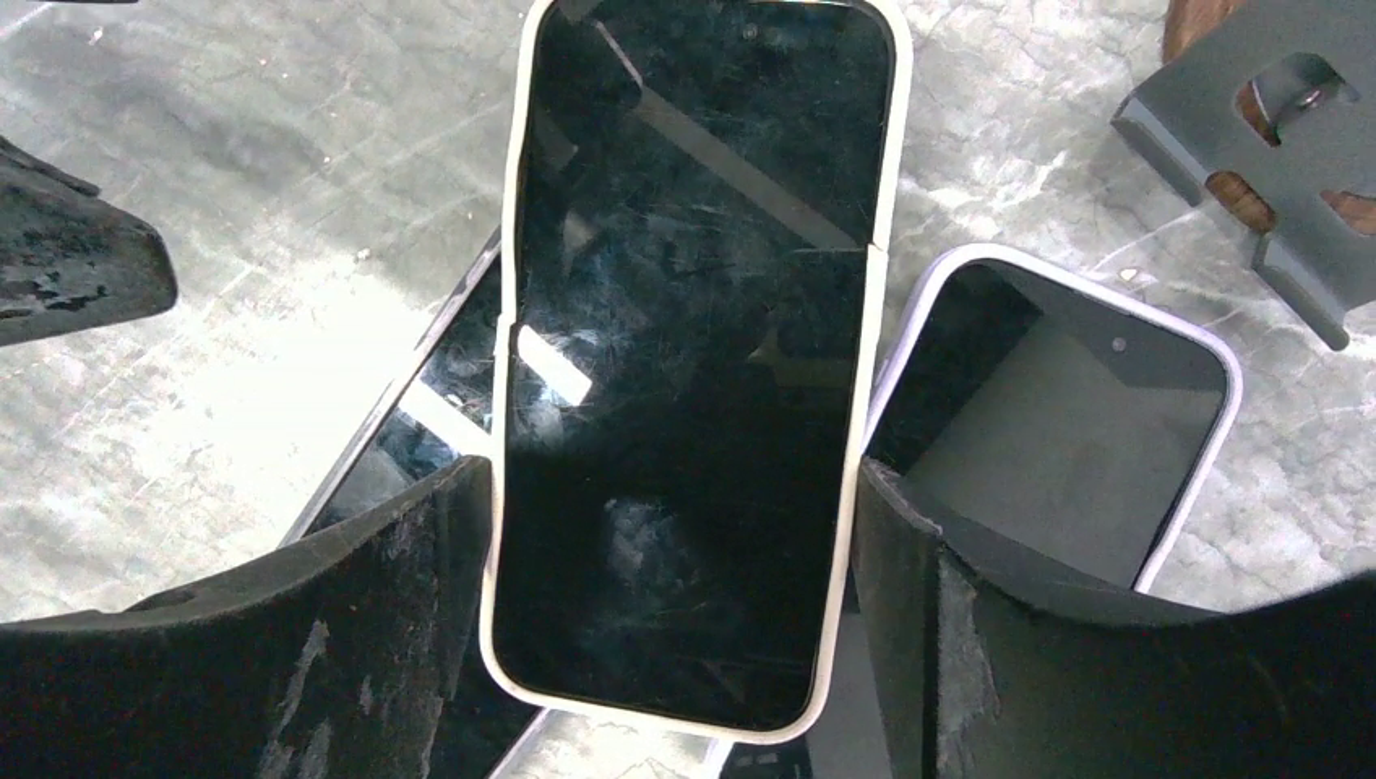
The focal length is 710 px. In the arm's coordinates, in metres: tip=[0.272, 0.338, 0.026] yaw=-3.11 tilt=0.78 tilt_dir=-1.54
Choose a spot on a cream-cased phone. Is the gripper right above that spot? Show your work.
Cream-cased phone: at (690, 359)
Spot straight below the gripper: (673, 474)
Error right in the picture: about 0.004 m
Error up in the picture: about 0.025 m
Picture right, in the arm's axes = (cos(yaw), sin(yaw)) = (cos(-3.11), sin(-3.11)) = (-1.000, -0.032)
Picture up, in the arm's axes = (-sin(yaw), cos(yaw)) = (0.032, -1.000)
Move = error right * picture right + error up * picture up = 0.004 * (-1.000, -0.032) + 0.025 * (0.032, -1.000) = (-0.003, -0.025) m
New position = tip + move = (0.272, 0.338) + (-0.003, -0.025) = (0.269, 0.313) m
Length of the move = sqrt((-0.003)^2 + (-0.025)^2) = 0.025 m
Lined up (within 0.02 m)? 0.025 >= 0.02, so no
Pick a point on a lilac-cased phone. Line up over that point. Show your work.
Lilac-cased phone: at (1055, 422)
Spot straight below the gripper: (673, 474)
Error right in the picture: about 0.084 m
Error up in the picture: about 0.010 m
Picture right, in the arm's axes = (cos(yaw), sin(yaw)) = (cos(-3.11), sin(-3.11)) = (-1.000, -0.032)
Picture up, in the arm's axes = (-sin(yaw), cos(yaw)) = (0.032, -1.000)
Move = error right * picture right + error up * picture up = 0.084 * (-1.000, -0.032) + 0.010 * (0.032, -1.000) = (-0.084, -0.013) m
New position = tip + move = (0.272, 0.338) + (-0.084, -0.013) = (0.188, 0.325) m
Length of the move = sqrt((-0.084)^2 + (-0.013)^2) = 0.085 m
Already lined up (within 0.02 m)? 0.085 >= 0.02, so no
